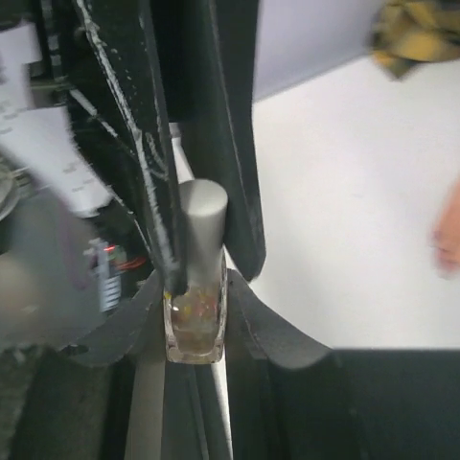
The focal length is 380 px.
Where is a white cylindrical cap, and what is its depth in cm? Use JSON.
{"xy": [202, 195], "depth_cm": 10.3}
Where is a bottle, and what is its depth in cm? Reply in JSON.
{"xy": [195, 315], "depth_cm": 12.3}
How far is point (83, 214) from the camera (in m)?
0.53
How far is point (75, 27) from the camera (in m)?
0.12
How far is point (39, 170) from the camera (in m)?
0.47
